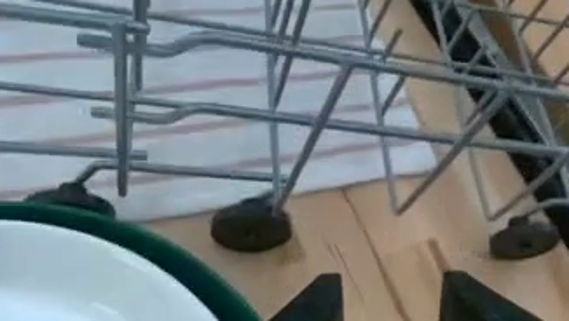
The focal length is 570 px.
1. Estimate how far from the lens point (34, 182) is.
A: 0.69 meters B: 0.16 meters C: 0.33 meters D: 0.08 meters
C: 0.33 meters
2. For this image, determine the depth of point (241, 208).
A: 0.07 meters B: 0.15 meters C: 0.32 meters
C: 0.32 meters
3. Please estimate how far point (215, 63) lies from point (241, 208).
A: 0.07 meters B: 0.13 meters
B: 0.13 meters
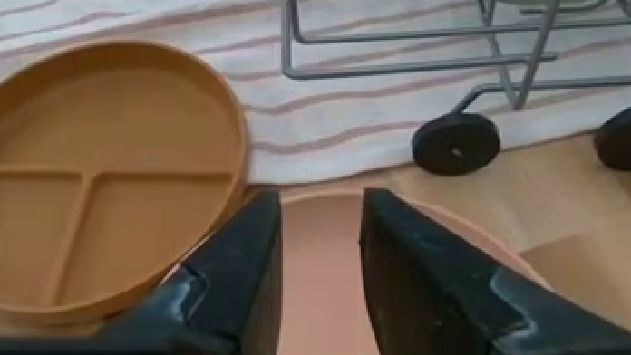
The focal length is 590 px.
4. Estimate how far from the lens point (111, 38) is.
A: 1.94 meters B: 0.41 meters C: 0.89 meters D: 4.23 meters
B: 0.41 meters
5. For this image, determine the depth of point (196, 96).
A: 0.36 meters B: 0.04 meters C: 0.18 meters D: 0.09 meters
A: 0.36 meters
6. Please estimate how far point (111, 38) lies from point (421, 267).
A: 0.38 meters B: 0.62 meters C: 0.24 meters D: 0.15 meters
A: 0.38 meters
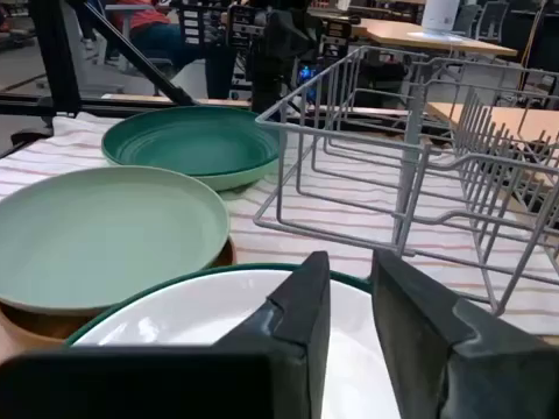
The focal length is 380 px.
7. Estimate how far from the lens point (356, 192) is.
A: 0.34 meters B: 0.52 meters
B: 0.52 meters
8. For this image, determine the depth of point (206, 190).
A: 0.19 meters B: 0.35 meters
B: 0.35 meters
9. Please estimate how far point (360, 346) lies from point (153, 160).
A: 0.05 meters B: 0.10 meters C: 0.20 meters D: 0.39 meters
D: 0.39 meters
